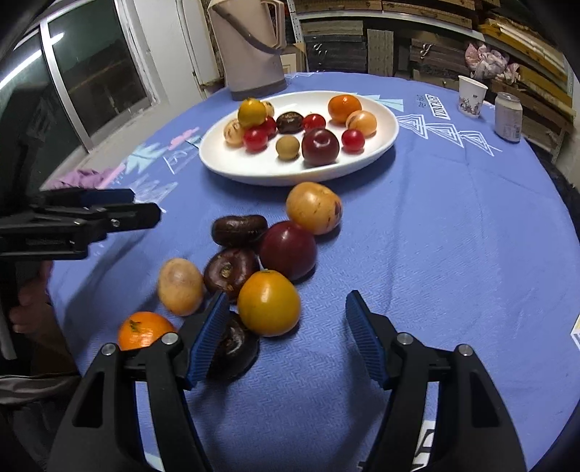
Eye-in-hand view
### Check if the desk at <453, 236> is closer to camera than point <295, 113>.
yes

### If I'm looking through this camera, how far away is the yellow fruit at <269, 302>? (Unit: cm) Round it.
The yellow fruit at <269, 302> has a depth from the camera of 12 cm.

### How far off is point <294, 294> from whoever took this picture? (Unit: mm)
Relative to the camera, point <294, 294> sits at a depth of 124 mm.

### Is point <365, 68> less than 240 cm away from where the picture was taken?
yes

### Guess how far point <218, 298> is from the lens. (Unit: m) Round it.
From the lens, point <218, 298> is about 0.11 m away.

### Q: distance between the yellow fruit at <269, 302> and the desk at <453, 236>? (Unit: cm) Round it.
The real-world distance between the yellow fruit at <269, 302> and the desk at <453, 236> is approximately 16 cm.

